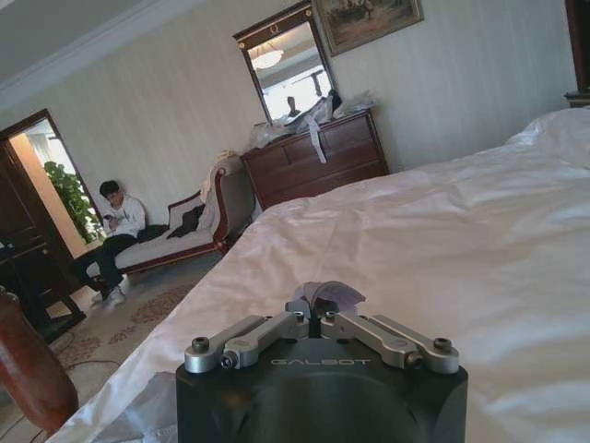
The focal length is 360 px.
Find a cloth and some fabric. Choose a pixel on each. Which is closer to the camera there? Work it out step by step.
Cloth: at (130, 216), depth ~ 403.8 cm
Fabric: at (467, 249), depth ~ 67.9 cm
Compare the depths: 67.9 < 403.8
Closer: fabric
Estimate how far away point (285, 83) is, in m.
3.344
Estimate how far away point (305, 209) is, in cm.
149.4
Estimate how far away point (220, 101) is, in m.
3.578
